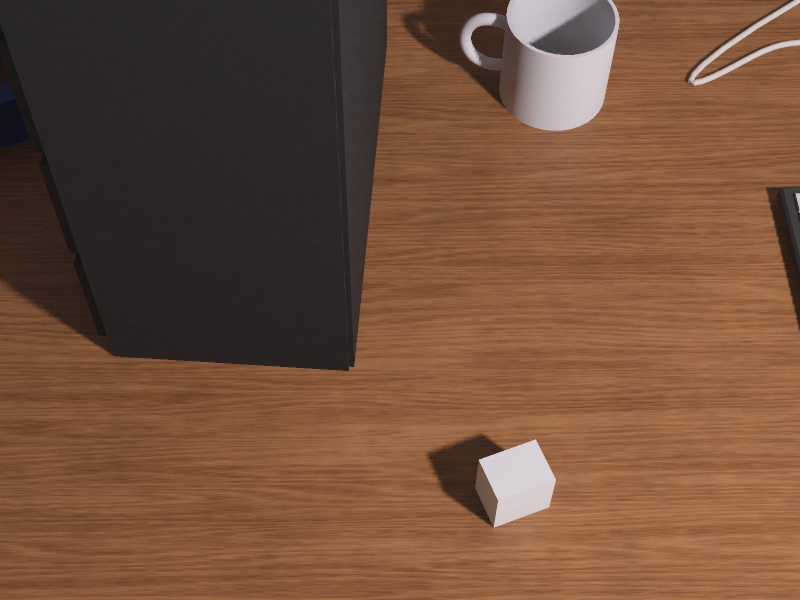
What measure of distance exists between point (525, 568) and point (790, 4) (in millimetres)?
576

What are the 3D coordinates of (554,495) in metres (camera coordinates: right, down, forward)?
(0.104, 0.132, 0.876)

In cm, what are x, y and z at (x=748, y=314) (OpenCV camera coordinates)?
(25.7, 1.1, 95.8)

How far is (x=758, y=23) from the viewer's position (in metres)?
1.116

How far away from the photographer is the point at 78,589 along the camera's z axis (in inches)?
32.97

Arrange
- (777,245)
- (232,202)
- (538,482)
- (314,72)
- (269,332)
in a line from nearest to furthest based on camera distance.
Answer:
(314,72), (232,202), (538,482), (269,332), (777,245)

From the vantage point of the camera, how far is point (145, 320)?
2.920 feet

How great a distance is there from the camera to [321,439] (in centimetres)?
89.8

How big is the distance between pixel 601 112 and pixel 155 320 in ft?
1.351

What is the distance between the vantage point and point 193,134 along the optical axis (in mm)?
723

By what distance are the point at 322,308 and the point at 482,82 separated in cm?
31.3

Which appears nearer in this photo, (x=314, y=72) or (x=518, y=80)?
(x=314, y=72)

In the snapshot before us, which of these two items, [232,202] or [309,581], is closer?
[232,202]

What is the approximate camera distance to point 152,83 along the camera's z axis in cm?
69.0

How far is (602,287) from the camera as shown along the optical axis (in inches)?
38.19

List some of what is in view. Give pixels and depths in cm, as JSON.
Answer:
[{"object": "block", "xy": [514, 483], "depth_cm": 83.4}]

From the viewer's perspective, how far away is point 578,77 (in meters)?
1.005

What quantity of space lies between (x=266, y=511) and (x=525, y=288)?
257 mm
